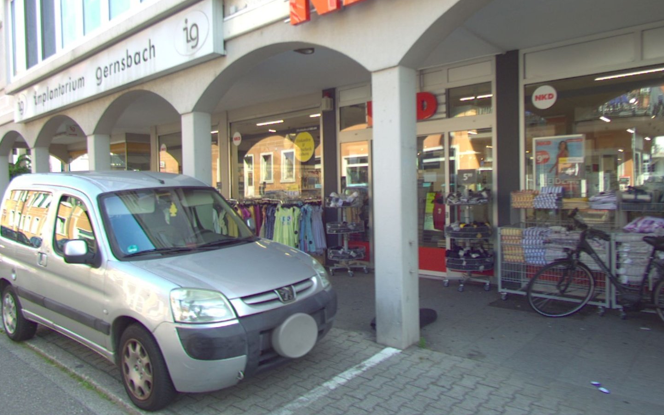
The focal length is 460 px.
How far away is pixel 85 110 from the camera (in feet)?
27.5

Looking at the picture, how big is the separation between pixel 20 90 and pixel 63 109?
7.19ft

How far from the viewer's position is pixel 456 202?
10.5 m

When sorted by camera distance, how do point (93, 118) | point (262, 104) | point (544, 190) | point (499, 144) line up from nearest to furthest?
1. point (544, 190)
2. point (499, 144)
3. point (93, 118)
4. point (262, 104)

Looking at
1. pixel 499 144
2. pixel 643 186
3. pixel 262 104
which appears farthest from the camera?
pixel 262 104

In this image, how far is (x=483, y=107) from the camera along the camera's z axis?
738cm

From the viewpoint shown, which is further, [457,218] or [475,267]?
[457,218]

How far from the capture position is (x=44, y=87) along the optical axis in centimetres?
935

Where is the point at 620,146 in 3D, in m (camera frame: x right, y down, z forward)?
(3.46, -0.71, 5.59)

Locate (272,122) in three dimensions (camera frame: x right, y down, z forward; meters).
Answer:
(-1.33, -1.86, 10.32)

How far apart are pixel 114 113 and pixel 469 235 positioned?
630 centimetres

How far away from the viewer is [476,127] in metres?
6.73

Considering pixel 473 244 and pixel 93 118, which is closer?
pixel 473 244

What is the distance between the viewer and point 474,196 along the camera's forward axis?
20.8 ft

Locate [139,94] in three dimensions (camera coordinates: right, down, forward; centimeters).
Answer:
(-322, -183, 758)

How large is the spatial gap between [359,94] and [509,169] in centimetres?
304

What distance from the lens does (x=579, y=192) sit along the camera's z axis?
19.4 ft

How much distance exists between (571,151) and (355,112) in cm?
467

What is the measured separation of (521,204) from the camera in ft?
19.7

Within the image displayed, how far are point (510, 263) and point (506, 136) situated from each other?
1.71 metres

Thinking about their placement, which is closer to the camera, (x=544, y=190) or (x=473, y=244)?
(x=544, y=190)

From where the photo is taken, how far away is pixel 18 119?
10.3m

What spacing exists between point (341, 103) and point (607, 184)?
440 centimetres
